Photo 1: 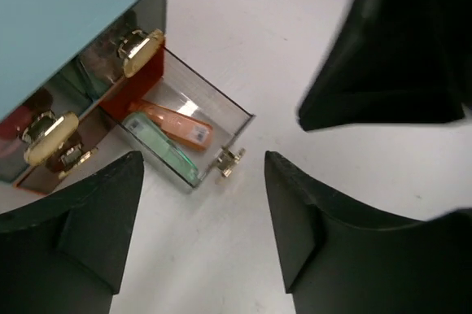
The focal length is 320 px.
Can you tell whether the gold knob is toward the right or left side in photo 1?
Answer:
Left
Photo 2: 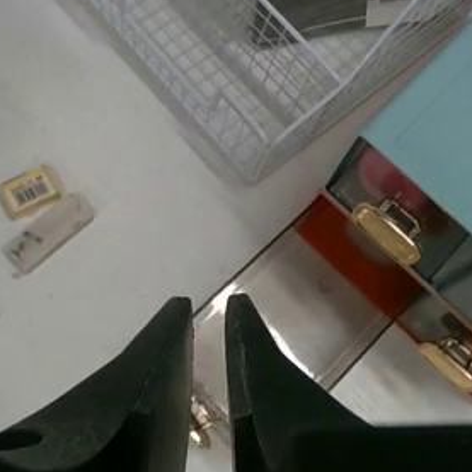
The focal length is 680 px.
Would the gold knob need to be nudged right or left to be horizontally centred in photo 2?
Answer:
Left
